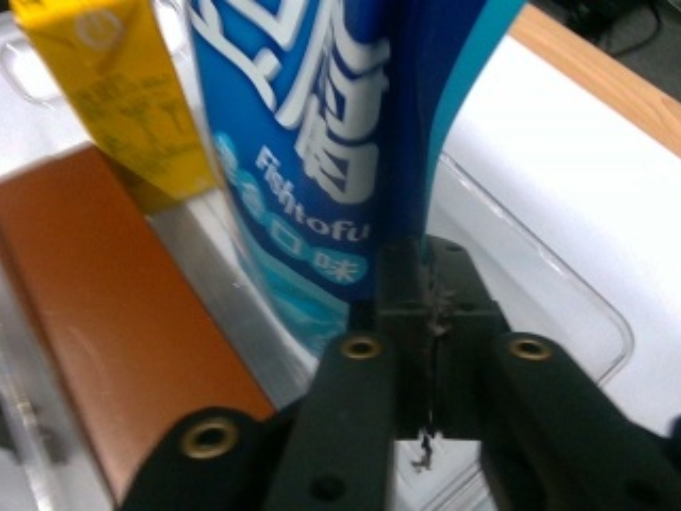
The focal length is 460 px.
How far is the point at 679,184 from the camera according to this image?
0.265 metres

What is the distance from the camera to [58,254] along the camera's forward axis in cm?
16.8

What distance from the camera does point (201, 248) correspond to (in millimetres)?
239

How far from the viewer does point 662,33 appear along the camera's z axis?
4.535 ft

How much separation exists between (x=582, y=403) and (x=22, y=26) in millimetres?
186

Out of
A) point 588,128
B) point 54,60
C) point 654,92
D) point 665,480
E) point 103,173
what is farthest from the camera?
point 654,92

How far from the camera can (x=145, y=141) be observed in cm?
20.7

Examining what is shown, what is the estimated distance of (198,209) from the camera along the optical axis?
250mm

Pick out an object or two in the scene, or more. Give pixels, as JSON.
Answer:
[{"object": "bag", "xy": [316, 128]}]

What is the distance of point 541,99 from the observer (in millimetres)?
303

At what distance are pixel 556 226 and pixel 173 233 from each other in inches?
8.10

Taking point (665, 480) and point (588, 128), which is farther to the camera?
point (588, 128)

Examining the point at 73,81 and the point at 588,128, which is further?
the point at 588,128

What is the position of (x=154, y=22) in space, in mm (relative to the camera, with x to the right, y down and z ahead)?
(-67, -84, 171)

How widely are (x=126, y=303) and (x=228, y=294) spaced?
7.0cm

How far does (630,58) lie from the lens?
1315 millimetres

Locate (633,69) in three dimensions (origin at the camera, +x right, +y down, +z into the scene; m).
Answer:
(0.855, -0.545, 1.288)

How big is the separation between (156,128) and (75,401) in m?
0.117
